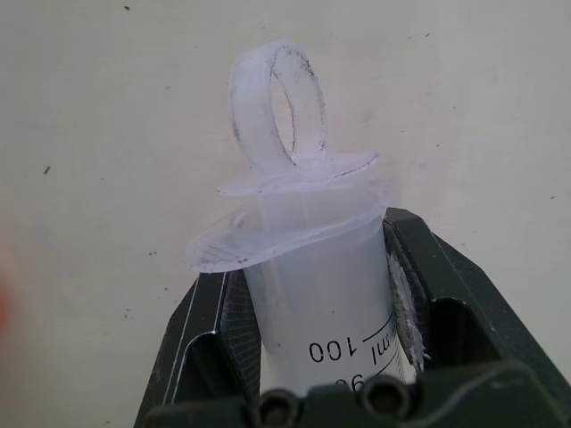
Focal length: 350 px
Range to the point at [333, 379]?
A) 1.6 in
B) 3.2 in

B

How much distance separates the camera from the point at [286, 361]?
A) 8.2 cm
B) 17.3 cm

A

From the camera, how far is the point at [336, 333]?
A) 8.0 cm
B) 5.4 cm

A

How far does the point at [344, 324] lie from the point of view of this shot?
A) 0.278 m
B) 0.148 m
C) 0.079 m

C

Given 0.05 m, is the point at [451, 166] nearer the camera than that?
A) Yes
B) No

B

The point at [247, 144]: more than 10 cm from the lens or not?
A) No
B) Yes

A

